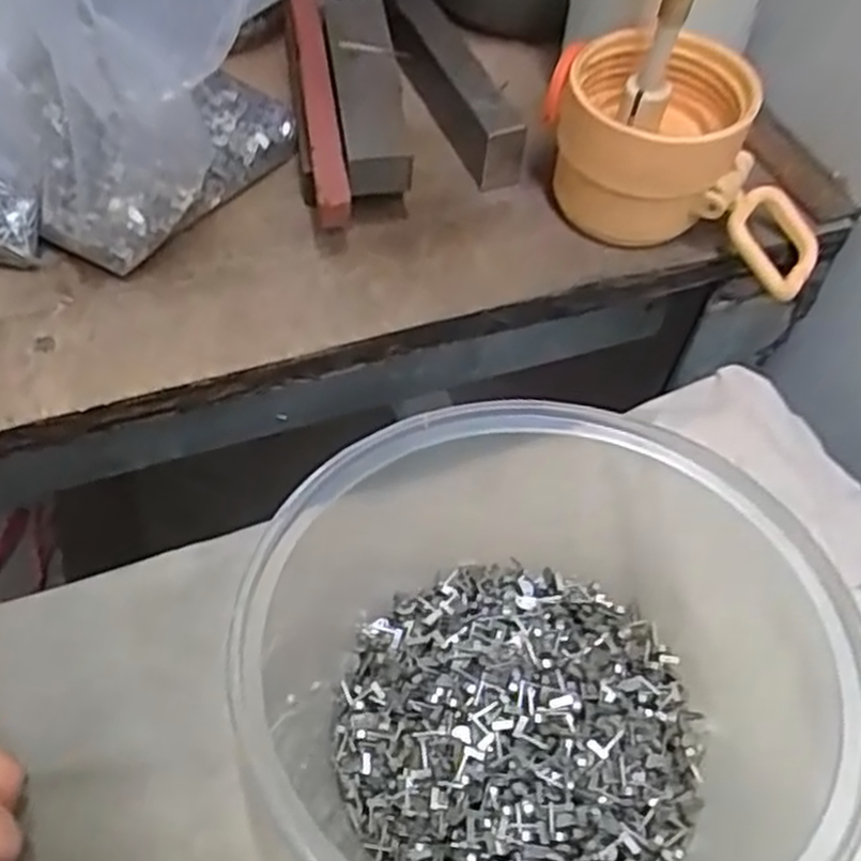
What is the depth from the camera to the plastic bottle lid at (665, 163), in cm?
30.1
